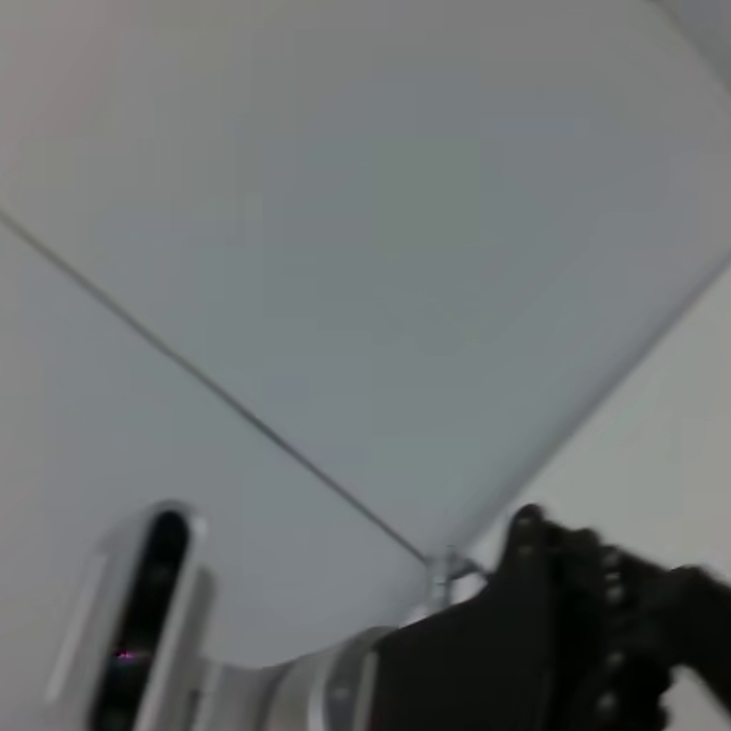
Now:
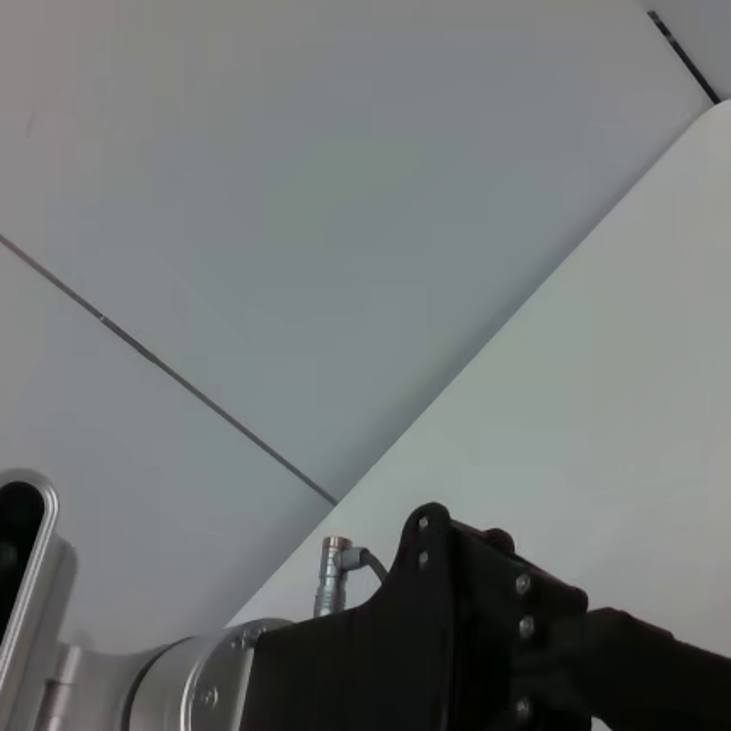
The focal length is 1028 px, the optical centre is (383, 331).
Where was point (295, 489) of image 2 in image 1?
[401, 556]
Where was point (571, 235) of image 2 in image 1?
[669, 311]
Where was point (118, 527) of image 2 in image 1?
[235, 588]
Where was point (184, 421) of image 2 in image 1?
[297, 487]
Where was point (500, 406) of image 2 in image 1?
[599, 474]
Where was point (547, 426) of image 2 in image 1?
[646, 493]
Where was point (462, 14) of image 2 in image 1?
[557, 105]
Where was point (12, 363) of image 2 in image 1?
[144, 430]
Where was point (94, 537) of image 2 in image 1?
[213, 597]
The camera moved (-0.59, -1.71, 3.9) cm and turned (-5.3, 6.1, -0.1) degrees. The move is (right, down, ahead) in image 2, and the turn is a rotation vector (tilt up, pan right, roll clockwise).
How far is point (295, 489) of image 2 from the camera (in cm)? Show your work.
Match in image 1: (401, 556)
Lens distortion: small
With the camera's turn undone = (401, 556) rotated by (5.3, -6.1, 0.1) degrees = (292, 459)
Parallax in y = 459 − 489 = -30 px
Pixels from centre = 459 − 331 = 128 px
Depth = (focal length × move down − pixels from centre × move ahead) / parallax = (1028 × (-1.71) − 128 × 3.9) / (-30) = (-1757.88 − 499.2) / (-30) = -2257.08 / (-30) = 75.2 cm
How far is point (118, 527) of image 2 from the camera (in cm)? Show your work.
Match in image 1: (235, 588)
Lens distortion: small
With the camera's turn undone = (235, 588) rotated by (5.3, -6.1, 0.1) degrees = (125, 493)
Parallax in y = 493 − 527 = -34 px
Pixels from centre = 493 − 331 = 162 px
Depth = (focal length × move down − pixels from centre × move ahead) / parallax = (1028 × (-1.71) − 162 × 3.9) / (-34) = (-1757.88 − 631.8) / (-34) = -2389.68 / (-34) = 70.3 cm
